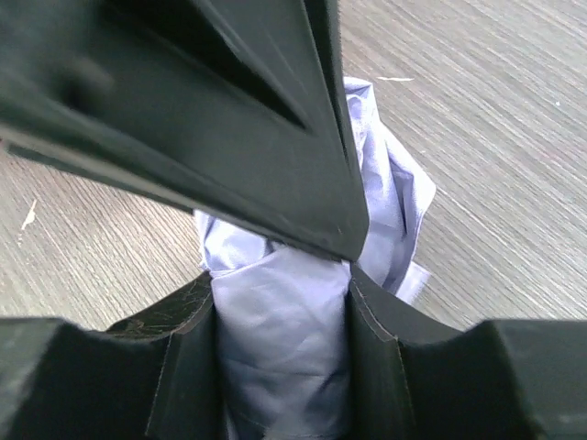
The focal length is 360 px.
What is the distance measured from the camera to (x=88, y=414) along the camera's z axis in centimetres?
4.7

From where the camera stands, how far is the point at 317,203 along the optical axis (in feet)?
0.257

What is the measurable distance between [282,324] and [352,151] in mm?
47

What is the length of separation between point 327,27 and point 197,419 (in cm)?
9.1

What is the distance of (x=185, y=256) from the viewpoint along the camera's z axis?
0.804 feet

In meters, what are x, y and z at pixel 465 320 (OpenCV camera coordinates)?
(0.103, 0.061, 0.215)

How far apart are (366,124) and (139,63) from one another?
0.093 metres

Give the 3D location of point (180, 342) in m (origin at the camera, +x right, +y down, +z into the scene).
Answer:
(-0.023, 0.025, 0.071)

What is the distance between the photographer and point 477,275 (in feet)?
0.726

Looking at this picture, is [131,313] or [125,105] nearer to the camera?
[125,105]

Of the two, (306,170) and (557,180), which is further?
(557,180)

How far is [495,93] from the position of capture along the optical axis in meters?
0.254

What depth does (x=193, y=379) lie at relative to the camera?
82 millimetres

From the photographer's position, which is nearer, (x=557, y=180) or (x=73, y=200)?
(x=557, y=180)

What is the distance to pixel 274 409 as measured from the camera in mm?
96

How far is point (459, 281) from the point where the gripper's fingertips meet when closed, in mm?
129

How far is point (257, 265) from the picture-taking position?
91mm

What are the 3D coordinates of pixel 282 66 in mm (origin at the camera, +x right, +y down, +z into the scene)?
(-2, -27, 63)

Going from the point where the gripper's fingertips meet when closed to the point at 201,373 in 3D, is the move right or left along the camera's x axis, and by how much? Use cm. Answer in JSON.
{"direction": "left", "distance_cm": 2.0}

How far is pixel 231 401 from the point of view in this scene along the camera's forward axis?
0.335ft

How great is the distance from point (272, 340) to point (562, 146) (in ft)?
0.818

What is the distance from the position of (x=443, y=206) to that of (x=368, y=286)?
0.152 m

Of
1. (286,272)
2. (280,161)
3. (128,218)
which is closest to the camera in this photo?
(280,161)

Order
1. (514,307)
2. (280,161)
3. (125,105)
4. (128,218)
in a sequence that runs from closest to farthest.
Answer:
1. (125,105)
2. (280,161)
3. (514,307)
4. (128,218)

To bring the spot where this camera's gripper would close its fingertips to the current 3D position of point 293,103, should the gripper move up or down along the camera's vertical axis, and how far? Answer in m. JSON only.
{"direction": "up", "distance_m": 0.040}

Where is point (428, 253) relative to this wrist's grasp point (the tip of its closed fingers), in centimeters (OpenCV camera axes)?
(8.8, 0.4, 7.9)

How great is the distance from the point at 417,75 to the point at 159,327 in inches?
10.22
